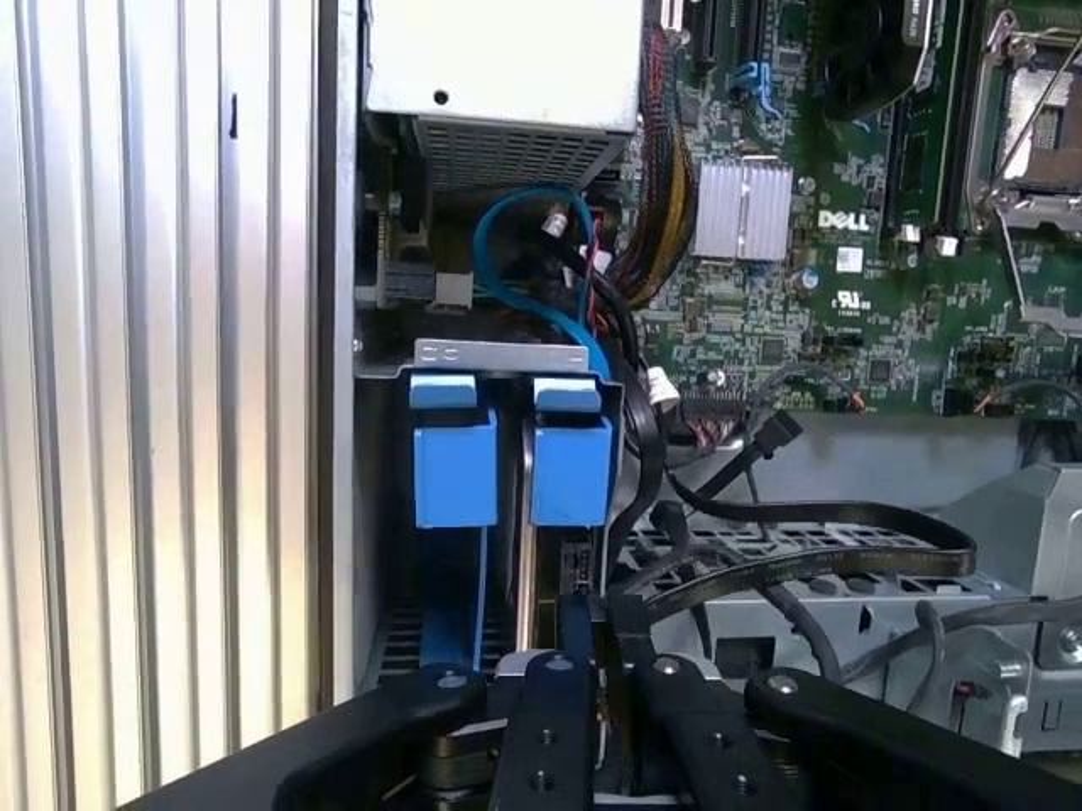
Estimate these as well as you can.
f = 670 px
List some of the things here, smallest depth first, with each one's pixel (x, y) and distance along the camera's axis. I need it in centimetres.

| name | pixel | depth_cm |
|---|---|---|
| black flat cable | [641, 419] | 21.1 |
| blue cable | [487, 277] | 22.4 |
| black cooling fan | [876, 51] | 24.6 |
| blue cable | [754, 78] | 28.6 |
| silver heat sink | [744, 206] | 29.9 |
| green motherboard | [918, 311] | 32.6 |

